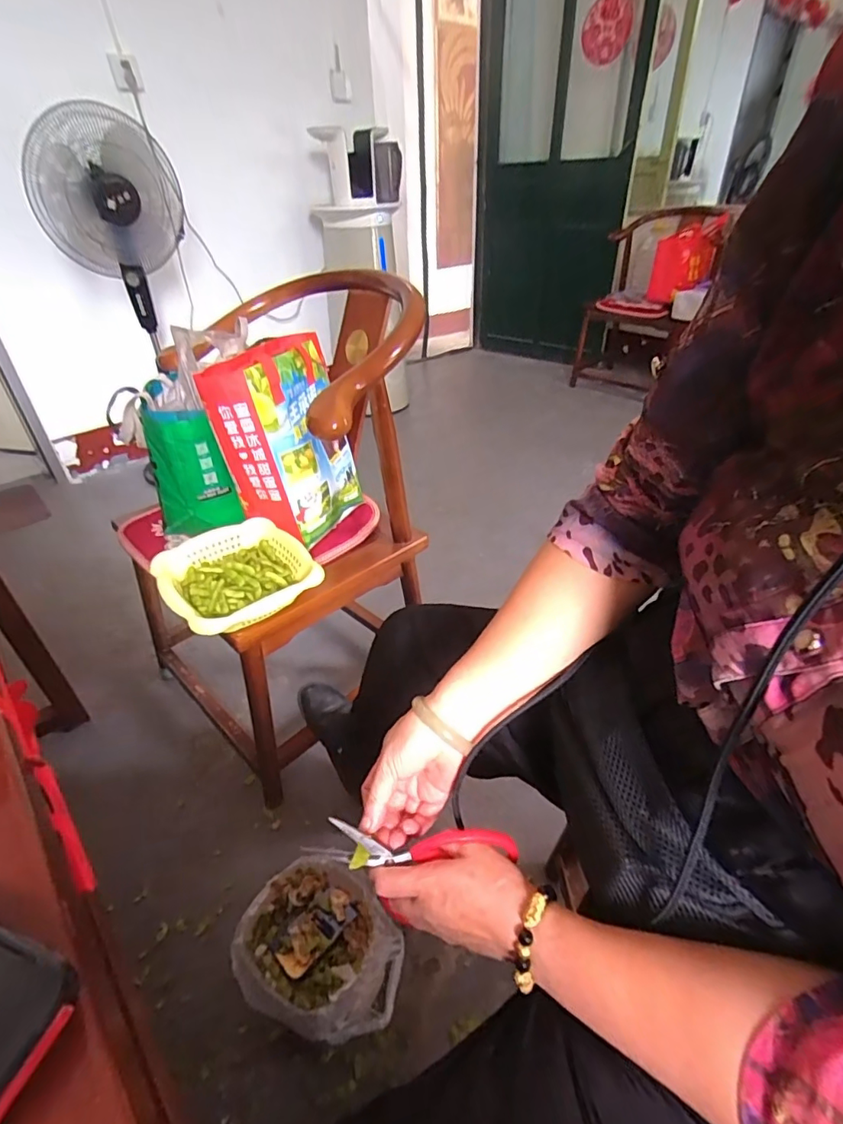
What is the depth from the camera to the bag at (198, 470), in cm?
92.8
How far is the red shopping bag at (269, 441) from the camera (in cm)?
90.7
